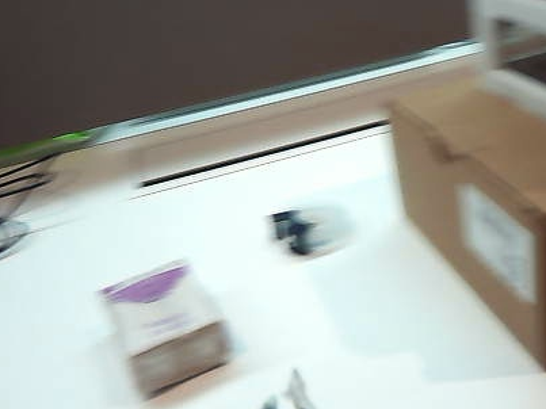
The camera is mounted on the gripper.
Quick one: depth of the surface at (427, 174)?
358 millimeters
If I'm looking through this camera, how far away is the surface at (343, 321)?
355 millimeters
Estimate the camera's range to the surface at (54, 211).
560 millimeters
What's the distance from my viewpoint to the surface at (462, 297)?
350 millimeters
Please report the distance between the lens and the surface at (534, 75).
334 millimeters
Camera distance of the surface at (267, 266)?
421 millimeters
